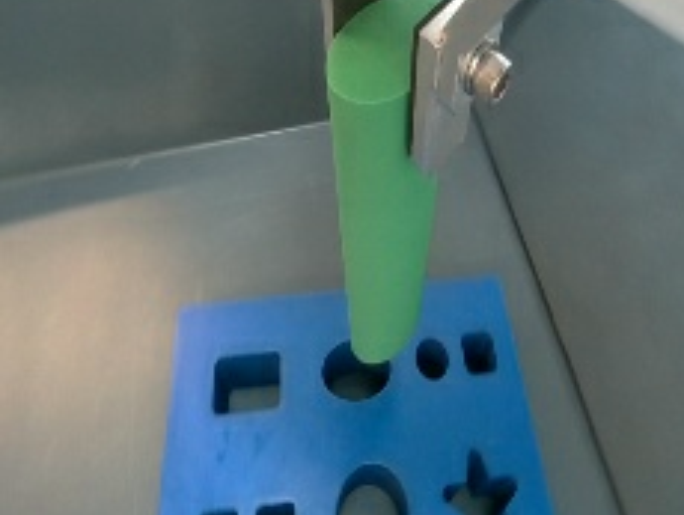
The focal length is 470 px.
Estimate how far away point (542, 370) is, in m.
0.36
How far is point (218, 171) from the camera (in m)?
0.43
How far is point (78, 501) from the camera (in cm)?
30.5
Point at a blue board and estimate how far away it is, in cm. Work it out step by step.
Position in the image: (260, 433)
Edge pixels: (168, 427), (530, 427)
Apparent size = 530 - 168 = 362 px
Real size ~ 22.7 cm
Depth = focal length * real size / apparent size = 470 * 22.7 / 362 = 29.5 cm
